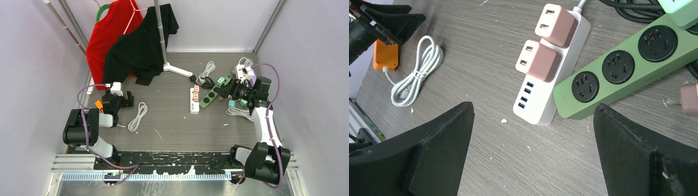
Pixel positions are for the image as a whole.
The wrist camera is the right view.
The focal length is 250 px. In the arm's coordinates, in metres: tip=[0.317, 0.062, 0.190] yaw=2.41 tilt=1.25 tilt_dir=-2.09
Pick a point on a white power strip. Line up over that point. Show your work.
White power strip: pixel (538, 99)
Spot straight below the gripper: (616, 131)
Offset right in the image: about -0.090 m
Offset up in the image: about 0.044 m
Image right, in the arm's axes = (cos(yaw), sin(yaw)) = (cos(2.41), sin(2.41)) = (-0.744, 0.668)
Image up, in the arm's axes = (-sin(yaw), cos(yaw)) = (-0.668, -0.744)
Move = offset right * image right + offset up * image up = -0.090 * (-0.744, 0.668) + 0.044 * (-0.668, -0.744) = (0.038, -0.093) m
New position = tip + move = (0.317, 0.062) + (0.038, -0.093) = (0.355, -0.031) m
Length of the move = sqrt(0.038^2 + (-0.093)^2) = 0.100 m
Lined up before moving (within 0.02 m)? 0.100 >= 0.02, so no
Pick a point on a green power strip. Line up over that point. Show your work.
Green power strip: pixel (641, 59)
Spot straight below the gripper: (616, 131)
Offset right in the image: about 0.045 m
Offset up in the image: about 0.063 m
Image right, in the arm's axes = (cos(yaw), sin(yaw)) = (cos(2.41), sin(2.41)) = (-0.744, 0.668)
Image up, in the arm's axes = (-sin(yaw), cos(yaw)) = (-0.668, -0.744)
Move = offset right * image right + offset up * image up = 0.045 * (-0.744, 0.668) + 0.063 * (-0.668, -0.744) = (-0.076, -0.017) m
New position = tip + move = (0.317, 0.062) + (-0.076, -0.017) = (0.241, 0.045) m
Length of the move = sqrt((-0.076)^2 + (-0.017)^2) = 0.078 m
Lined up before moving (within 0.02 m)? 0.078 >= 0.02, so no
